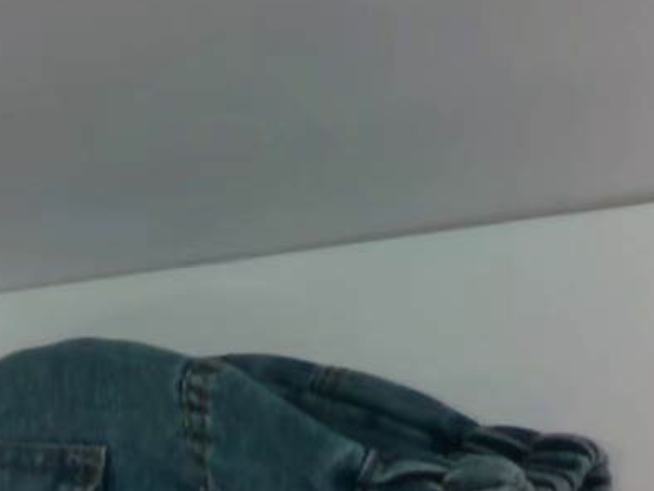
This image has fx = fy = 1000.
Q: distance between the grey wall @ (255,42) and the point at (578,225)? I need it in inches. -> 5.4
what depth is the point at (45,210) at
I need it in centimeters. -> 41.3
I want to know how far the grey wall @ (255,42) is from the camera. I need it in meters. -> 0.329
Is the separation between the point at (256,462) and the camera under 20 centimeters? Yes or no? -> no
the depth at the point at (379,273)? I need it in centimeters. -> 39.4
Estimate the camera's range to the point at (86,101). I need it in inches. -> 14.1
